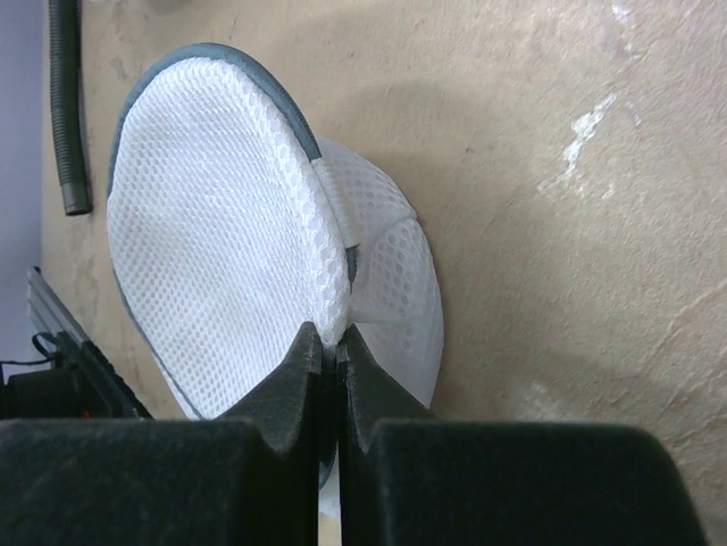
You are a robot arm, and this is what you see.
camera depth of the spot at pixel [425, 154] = 175 millimetres
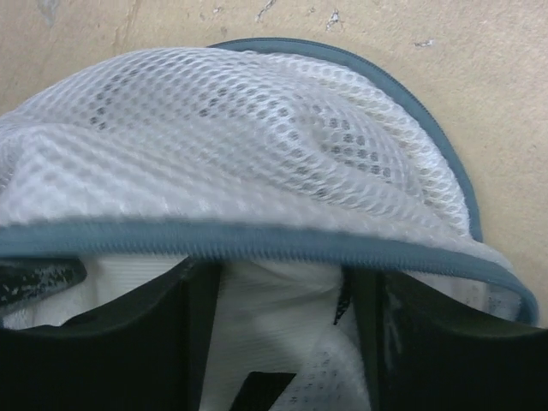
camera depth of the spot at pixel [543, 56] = 127 millimetres
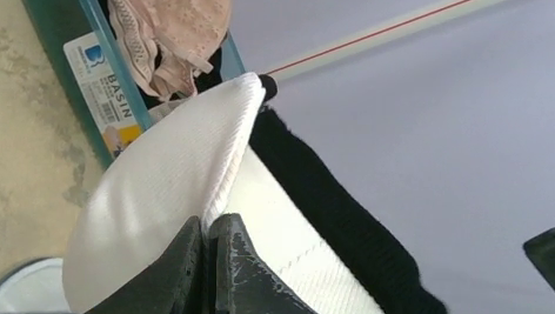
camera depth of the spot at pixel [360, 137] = 735 millimetres
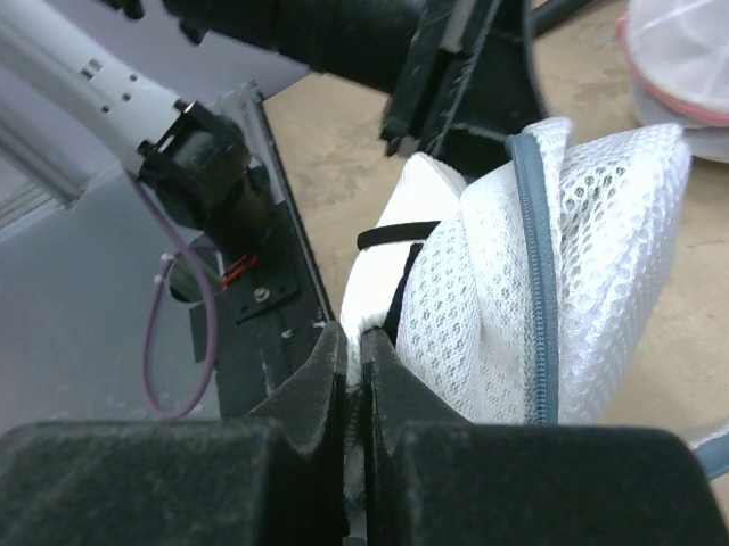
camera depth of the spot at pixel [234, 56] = 664 millimetres
